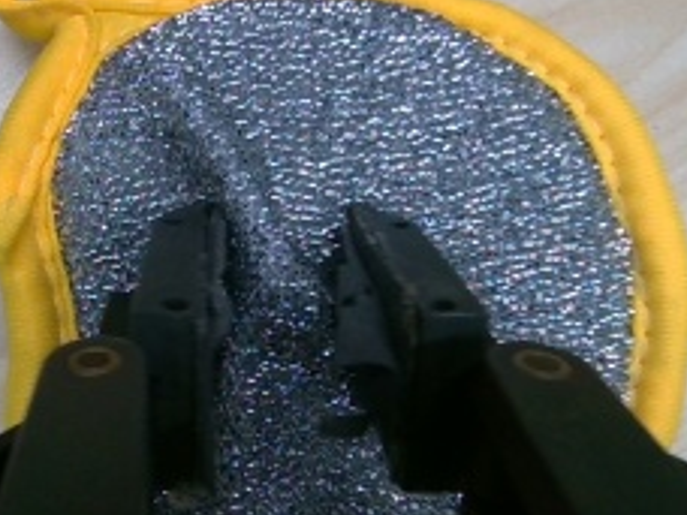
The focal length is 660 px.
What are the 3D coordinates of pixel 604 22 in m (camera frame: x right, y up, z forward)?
(0.055, 0.051, 0.151)

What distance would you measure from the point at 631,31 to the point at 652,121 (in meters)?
0.020

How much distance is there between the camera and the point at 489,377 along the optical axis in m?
0.075

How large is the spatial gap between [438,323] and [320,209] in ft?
0.114

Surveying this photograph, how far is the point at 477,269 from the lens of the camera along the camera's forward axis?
113 mm

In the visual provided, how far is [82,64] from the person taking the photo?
0.341 feet

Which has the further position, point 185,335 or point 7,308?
point 7,308

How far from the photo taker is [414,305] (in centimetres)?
7.9

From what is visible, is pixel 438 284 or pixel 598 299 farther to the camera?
pixel 598 299

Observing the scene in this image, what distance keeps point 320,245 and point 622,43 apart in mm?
91

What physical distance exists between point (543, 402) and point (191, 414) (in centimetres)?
3.7

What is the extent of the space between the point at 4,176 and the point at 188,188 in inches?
1.18

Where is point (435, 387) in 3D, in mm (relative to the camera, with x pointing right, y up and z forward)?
(10, -15, 79)

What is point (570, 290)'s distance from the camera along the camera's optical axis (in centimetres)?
11.5

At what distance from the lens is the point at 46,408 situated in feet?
0.189

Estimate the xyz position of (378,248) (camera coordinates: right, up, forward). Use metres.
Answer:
(0.004, 0.001, 0.091)

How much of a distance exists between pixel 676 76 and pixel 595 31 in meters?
0.020

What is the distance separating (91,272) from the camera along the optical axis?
3.89 inches

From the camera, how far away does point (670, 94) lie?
0.153 meters

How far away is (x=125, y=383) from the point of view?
63mm
